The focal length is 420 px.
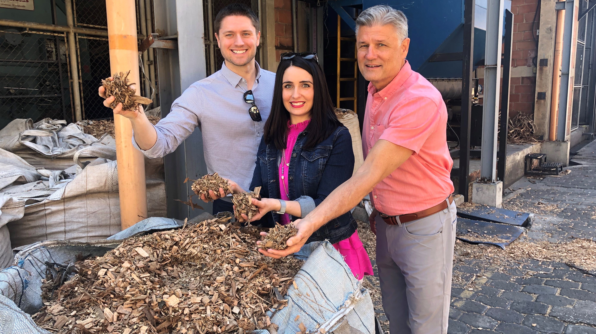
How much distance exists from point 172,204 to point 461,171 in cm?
446

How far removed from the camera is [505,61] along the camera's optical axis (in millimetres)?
6582

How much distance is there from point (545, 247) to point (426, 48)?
3.06 metres

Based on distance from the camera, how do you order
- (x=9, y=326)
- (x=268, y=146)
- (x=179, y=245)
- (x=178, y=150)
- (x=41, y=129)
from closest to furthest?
(x=9, y=326)
(x=179, y=245)
(x=268, y=146)
(x=178, y=150)
(x=41, y=129)

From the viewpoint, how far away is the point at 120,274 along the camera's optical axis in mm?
1741

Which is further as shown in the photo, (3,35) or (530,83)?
(530,83)

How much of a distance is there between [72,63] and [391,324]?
17.4 ft

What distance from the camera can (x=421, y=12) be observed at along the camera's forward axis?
5906 mm

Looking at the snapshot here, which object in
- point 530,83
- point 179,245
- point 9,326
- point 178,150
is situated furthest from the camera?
point 530,83

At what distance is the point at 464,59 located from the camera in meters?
5.75

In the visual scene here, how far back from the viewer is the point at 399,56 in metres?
2.18

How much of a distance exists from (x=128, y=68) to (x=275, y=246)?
1.64 meters

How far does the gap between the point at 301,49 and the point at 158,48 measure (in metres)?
4.81

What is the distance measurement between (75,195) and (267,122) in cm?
165

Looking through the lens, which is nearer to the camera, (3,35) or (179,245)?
(179,245)

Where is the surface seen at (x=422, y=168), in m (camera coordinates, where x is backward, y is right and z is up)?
(-2.16, 0.65, -0.01)

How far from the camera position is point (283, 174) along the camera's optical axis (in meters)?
2.21

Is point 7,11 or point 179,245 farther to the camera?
point 7,11

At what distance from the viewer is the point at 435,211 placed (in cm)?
224

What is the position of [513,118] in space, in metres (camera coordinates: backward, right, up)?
(-10.07, 5.22, 1.18)

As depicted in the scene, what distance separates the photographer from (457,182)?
6.47 m

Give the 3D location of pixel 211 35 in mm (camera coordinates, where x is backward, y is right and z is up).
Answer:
(-6609, -1377, 2092)

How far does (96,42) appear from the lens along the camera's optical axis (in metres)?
6.50
